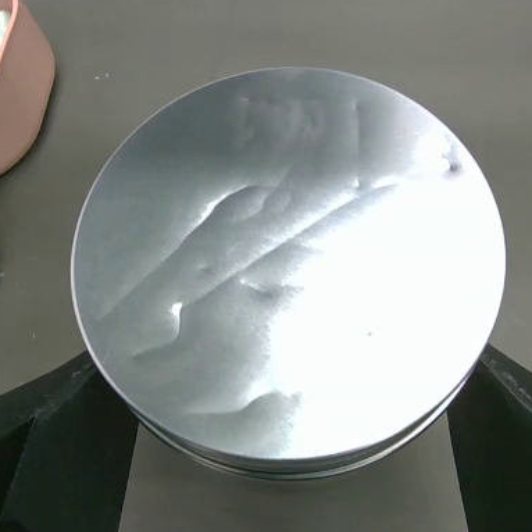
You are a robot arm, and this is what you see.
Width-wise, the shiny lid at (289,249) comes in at 8.1 cm.
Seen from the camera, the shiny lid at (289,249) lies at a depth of 10.2 cm.
